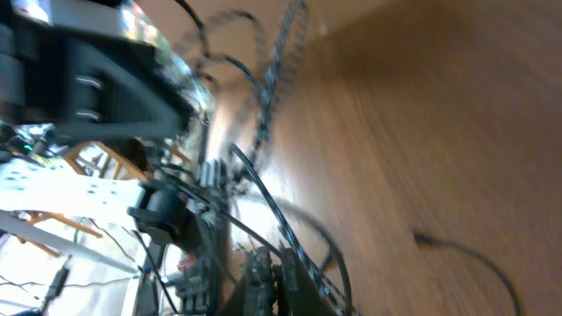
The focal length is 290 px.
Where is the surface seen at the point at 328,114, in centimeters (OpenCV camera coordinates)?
(10.8, -9.2, 61.2)

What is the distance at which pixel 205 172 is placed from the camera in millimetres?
649

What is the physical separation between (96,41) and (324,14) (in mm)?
745

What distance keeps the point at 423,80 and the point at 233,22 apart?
0.522m

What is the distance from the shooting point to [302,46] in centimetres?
83.9

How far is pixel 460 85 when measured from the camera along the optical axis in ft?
1.650

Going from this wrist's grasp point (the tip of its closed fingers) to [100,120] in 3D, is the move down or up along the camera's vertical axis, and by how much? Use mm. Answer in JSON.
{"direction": "up", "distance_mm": 58}

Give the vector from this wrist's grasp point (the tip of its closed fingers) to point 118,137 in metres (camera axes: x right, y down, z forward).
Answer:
(-0.102, -0.048, 0.086)

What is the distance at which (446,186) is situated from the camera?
40.7 centimetres

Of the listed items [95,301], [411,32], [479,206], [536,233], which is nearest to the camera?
[536,233]

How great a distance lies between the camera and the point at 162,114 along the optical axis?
0.550ft

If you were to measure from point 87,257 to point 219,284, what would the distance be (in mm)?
1364

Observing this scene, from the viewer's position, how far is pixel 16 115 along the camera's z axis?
6.77 inches

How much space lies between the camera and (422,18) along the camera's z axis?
2.184 ft

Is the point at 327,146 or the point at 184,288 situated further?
the point at 327,146

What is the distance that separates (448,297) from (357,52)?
0.561 metres

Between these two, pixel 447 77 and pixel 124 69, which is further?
pixel 447 77

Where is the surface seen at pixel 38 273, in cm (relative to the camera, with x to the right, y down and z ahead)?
(-162.2, 78.3, 190.7)

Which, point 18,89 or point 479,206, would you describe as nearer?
point 18,89

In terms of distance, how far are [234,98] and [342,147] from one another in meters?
0.413

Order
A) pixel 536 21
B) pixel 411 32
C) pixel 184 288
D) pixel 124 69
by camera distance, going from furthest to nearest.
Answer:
pixel 411 32 > pixel 536 21 > pixel 184 288 > pixel 124 69

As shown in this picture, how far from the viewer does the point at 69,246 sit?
54.75 inches

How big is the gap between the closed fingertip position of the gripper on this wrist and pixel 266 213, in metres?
0.435

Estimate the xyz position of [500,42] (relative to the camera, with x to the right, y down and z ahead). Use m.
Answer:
(0.408, -0.212, 0.520)

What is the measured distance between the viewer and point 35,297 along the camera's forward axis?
1.777 m

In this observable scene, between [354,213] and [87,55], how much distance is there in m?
0.392

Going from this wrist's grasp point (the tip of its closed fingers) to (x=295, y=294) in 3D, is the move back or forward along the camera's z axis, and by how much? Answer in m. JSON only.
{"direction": "back", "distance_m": 0.032}
